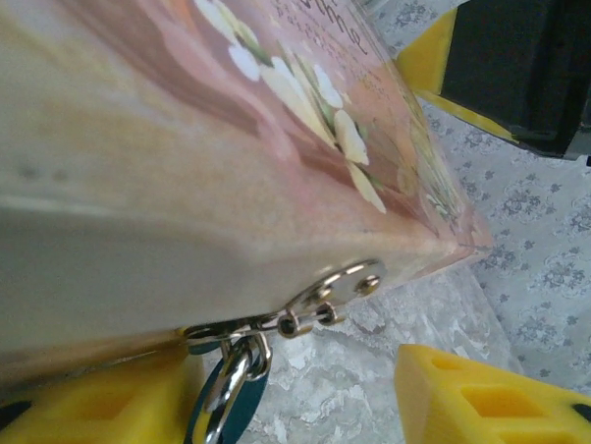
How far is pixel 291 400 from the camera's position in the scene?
150mm

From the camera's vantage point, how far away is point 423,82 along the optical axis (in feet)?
0.540

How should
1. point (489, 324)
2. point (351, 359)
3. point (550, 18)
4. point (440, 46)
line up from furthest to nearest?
point (489, 324) → point (351, 359) → point (440, 46) → point (550, 18)

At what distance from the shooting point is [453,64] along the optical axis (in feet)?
0.500

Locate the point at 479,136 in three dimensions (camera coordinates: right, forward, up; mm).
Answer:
(275, 577, 128)

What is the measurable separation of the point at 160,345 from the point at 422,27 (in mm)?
680

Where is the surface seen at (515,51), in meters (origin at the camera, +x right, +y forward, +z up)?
(0.077, 0.134, 0.059)

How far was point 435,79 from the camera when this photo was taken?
160mm

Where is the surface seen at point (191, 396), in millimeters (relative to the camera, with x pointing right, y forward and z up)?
(-23, 86, -39)

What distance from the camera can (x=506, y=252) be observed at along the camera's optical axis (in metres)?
0.564

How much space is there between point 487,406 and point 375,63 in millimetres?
110

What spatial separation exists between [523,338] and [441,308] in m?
0.290

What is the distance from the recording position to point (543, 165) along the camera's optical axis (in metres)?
0.539

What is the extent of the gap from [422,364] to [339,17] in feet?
0.345

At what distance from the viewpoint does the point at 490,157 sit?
1.874 ft

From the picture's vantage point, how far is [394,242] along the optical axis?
7.9 cm

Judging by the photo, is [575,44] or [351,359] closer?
[575,44]

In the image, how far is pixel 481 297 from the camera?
51.8 centimetres

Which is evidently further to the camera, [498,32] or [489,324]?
[489,324]

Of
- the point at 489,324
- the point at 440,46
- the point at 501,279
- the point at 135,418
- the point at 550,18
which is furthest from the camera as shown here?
the point at 501,279

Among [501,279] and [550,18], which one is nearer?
[550,18]

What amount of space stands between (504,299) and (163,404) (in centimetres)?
60.4

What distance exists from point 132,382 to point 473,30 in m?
0.157
